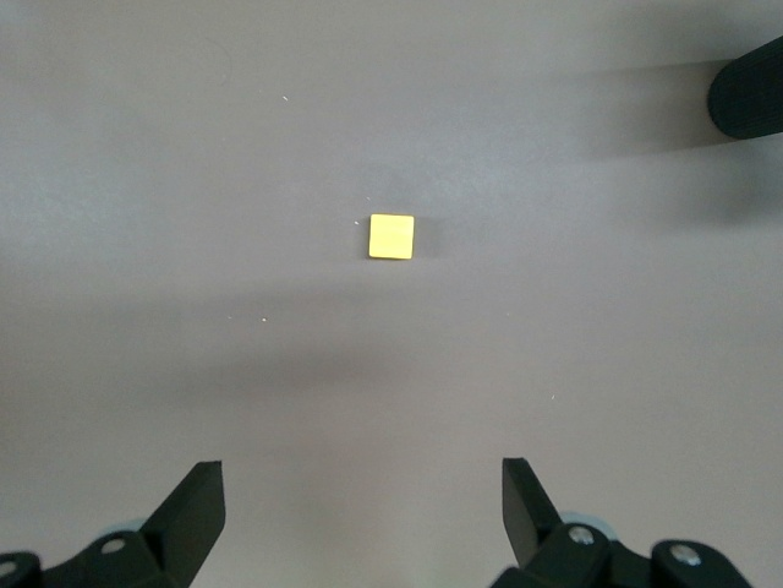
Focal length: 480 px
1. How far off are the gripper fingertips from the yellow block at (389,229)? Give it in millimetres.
My estimate: 408 millimetres.
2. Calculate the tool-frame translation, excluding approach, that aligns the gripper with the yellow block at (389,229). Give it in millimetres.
Shift 9 millimetres right and 91 millimetres up.
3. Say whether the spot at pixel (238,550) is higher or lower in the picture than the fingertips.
In the picture, the spot at pixel (238,550) appears lower than the fingertips.
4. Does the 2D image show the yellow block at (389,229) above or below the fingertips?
In the 2D image, the yellow block at (389,229) is above the fingertips.
